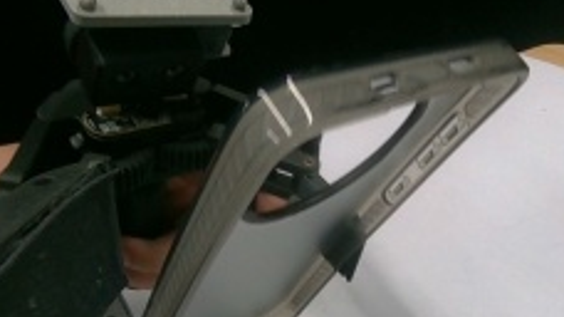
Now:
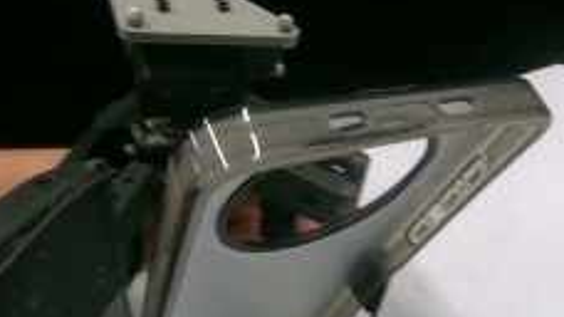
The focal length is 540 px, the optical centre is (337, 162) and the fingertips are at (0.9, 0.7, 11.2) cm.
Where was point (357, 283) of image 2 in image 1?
[330, 250]
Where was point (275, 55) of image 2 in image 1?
[226, 35]
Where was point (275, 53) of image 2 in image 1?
[226, 32]
